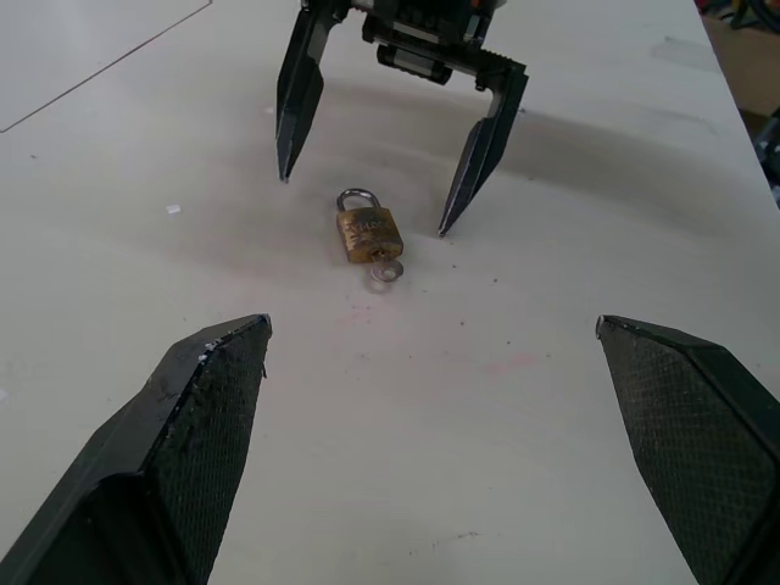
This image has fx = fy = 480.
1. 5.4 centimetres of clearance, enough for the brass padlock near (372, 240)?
Yep.
